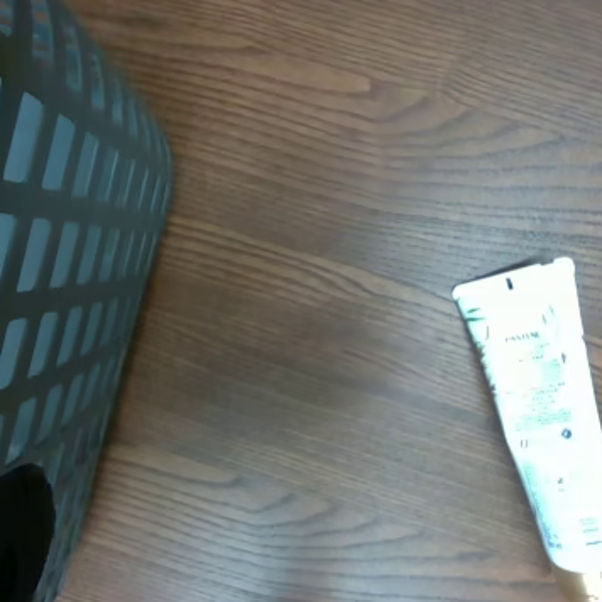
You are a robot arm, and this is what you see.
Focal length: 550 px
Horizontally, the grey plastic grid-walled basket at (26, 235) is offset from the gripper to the left.
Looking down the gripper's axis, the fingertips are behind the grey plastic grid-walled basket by 0.10 metres.
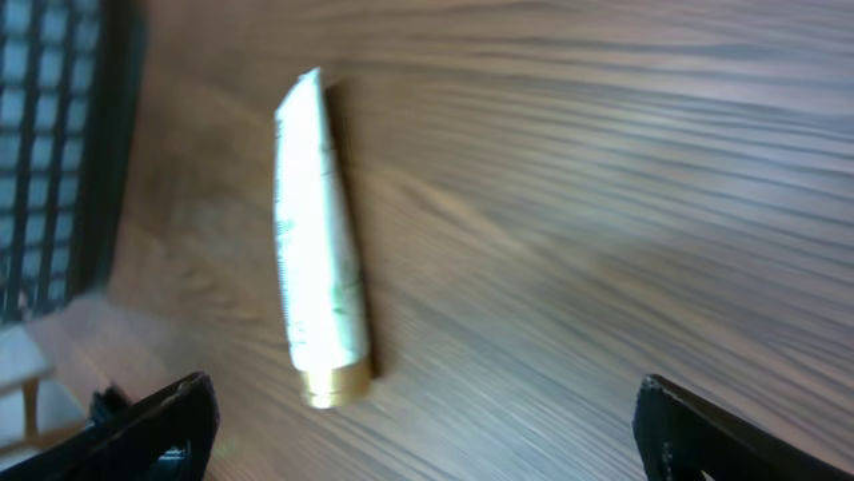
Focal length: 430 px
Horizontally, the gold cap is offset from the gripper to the left.
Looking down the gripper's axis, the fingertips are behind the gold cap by 0.14 metres.
